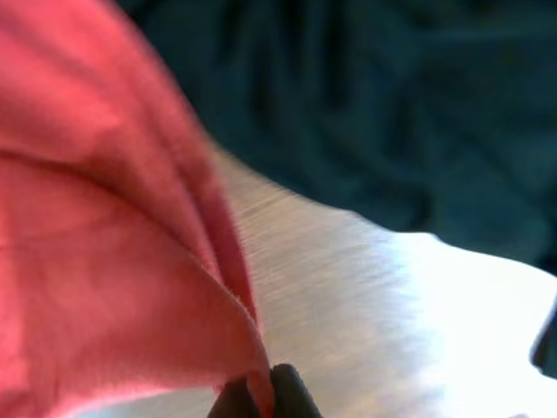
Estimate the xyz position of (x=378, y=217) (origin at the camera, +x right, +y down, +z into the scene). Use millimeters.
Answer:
(48, 4, 219)

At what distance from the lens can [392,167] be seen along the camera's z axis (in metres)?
0.20

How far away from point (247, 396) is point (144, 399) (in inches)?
8.77

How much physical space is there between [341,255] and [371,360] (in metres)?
0.08

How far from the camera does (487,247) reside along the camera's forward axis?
240mm

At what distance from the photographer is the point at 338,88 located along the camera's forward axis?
0.613 ft

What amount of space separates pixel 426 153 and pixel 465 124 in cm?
2.3

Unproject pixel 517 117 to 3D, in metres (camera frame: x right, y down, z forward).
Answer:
(0.107, -0.041, 0.205)

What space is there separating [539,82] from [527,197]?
0.06m

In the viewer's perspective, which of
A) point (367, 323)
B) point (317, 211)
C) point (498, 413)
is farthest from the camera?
point (498, 413)

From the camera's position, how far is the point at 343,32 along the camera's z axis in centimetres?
17.8

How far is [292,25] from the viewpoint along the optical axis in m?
0.17

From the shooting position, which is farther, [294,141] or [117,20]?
[294,141]

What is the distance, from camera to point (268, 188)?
0.22 metres

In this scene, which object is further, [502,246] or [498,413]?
[498,413]

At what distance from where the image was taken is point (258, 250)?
0.23 metres

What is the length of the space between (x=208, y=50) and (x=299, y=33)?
36 mm

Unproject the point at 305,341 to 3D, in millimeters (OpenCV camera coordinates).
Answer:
(16, 78, 261)

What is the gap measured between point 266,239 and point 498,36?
13.5 centimetres

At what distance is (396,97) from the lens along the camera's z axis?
0.20m

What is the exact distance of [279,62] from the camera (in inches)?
7.11

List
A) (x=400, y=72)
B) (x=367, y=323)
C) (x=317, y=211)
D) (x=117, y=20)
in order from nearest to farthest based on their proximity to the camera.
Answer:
(x=117, y=20)
(x=400, y=72)
(x=317, y=211)
(x=367, y=323)

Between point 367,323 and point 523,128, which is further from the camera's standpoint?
point 367,323
